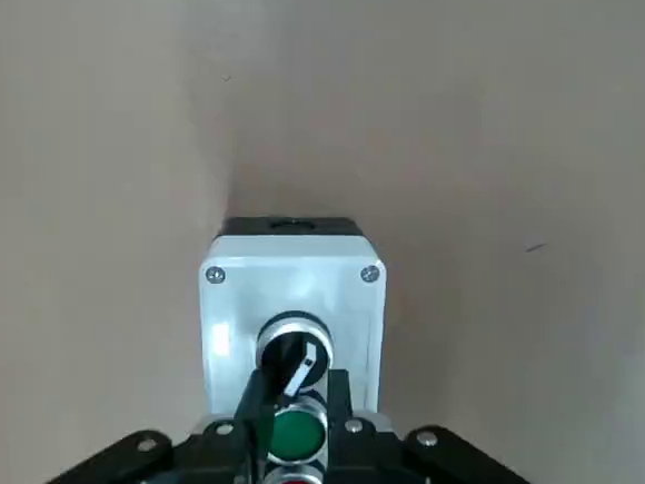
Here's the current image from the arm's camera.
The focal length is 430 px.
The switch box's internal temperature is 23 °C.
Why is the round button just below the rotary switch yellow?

That button isn't yellow, it's green.

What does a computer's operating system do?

It manages the computer's hardware and lets other programs run.

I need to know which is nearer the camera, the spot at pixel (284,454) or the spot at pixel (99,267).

spot at pixel (284,454)

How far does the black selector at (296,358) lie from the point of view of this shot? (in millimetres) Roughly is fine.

152

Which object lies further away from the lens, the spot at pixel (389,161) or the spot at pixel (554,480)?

spot at pixel (554,480)

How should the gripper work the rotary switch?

Grip its handle and twist gently.

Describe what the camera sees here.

A pale box with a dark base sits on a plain beige surface, with a rotary switch and push buttons on its front. Black gripper fingers reach in from the bottom of the view, partly covering the controls.

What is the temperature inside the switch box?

The temperature inside the switch box is 23 °C.

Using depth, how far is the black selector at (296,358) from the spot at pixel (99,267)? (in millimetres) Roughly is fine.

127

